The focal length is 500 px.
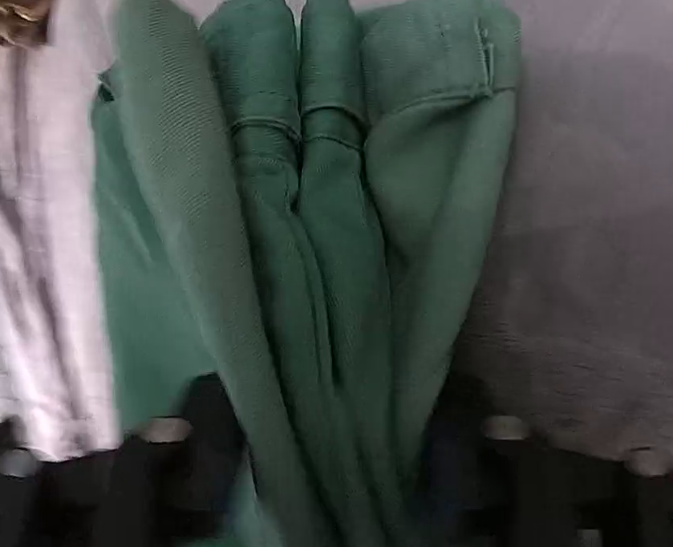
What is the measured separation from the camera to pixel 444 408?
0.316 ft

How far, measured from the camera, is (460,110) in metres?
0.10

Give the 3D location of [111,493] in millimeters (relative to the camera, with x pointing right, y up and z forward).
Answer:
(-35, -36, 67)

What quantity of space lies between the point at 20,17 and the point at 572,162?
35.30 inches

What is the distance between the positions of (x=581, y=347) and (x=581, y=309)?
1.0 cm

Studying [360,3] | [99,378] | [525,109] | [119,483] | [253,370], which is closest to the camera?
[119,483]

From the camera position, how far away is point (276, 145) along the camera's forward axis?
102 mm

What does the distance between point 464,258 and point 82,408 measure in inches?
33.33

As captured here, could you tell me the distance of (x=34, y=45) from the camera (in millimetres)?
715

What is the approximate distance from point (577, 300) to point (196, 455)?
0.308 feet

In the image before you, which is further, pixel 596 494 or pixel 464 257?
pixel 464 257

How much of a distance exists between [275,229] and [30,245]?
892 mm

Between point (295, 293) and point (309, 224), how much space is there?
1.5 cm

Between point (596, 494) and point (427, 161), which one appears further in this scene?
point (427, 161)

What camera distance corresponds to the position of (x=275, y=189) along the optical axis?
0.10 meters

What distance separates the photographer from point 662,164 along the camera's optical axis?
91 mm

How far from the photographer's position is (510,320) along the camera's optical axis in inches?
5.06

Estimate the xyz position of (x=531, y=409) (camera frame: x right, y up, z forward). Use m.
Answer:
(0.053, -0.039, 0.126)

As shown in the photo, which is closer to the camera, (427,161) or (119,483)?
(119,483)

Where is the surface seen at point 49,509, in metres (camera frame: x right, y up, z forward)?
(-0.049, -0.043, 0.068)

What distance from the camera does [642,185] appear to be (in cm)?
9.6

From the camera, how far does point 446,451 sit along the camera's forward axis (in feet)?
0.28

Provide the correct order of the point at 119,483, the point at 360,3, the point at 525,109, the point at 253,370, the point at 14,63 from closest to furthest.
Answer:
the point at 119,483
the point at 253,370
the point at 525,109
the point at 360,3
the point at 14,63
